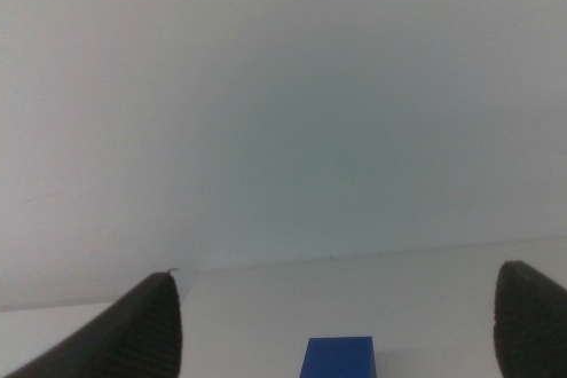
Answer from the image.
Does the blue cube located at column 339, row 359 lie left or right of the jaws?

right

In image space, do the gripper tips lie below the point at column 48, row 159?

yes

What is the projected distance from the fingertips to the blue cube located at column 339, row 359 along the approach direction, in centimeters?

21

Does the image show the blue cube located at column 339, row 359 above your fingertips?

no

